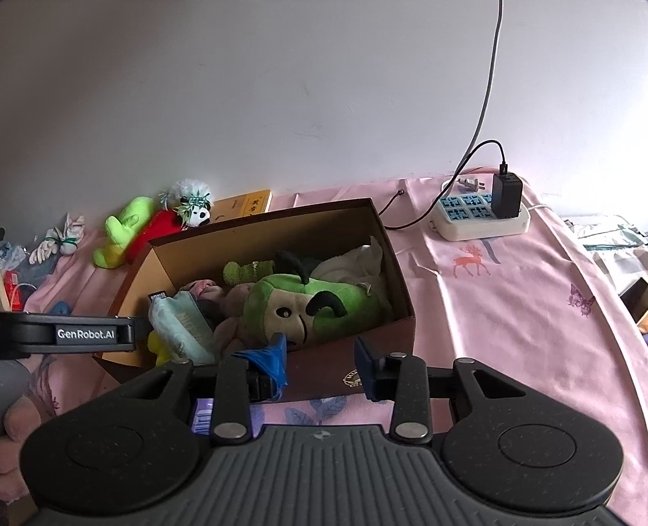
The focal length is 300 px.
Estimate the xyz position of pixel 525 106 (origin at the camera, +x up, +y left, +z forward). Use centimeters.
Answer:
(33.6, -43.2, 49.6)

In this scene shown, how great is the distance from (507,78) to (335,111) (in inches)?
14.54

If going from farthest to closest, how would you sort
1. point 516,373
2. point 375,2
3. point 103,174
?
point 103,174, point 375,2, point 516,373

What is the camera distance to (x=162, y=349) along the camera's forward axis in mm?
302

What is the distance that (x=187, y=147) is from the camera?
0.565m

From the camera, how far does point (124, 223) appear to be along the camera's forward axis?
54.3cm

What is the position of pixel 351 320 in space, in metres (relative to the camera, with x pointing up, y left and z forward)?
(-0.049, -0.023, 0.259)

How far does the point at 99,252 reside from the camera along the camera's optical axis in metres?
0.536

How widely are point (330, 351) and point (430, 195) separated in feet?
1.406

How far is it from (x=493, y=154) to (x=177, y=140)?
0.672 metres

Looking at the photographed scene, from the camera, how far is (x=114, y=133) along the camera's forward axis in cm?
52.3

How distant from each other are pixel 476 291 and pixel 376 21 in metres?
0.478

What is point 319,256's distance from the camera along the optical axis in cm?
42.1

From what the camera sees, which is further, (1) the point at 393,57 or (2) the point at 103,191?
(2) the point at 103,191

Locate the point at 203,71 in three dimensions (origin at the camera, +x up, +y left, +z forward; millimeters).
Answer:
(361, 226, 468)

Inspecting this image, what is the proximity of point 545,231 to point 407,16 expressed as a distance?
1.461 ft

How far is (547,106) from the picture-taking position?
1.597ft

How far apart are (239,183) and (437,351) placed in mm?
510

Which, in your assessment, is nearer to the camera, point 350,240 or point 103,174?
point 350,240

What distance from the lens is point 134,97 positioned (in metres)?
0.480

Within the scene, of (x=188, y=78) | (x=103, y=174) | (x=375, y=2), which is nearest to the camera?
(x=375, y=2)

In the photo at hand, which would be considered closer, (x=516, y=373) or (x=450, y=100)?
(x=516, y=373)

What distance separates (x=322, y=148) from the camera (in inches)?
22.87
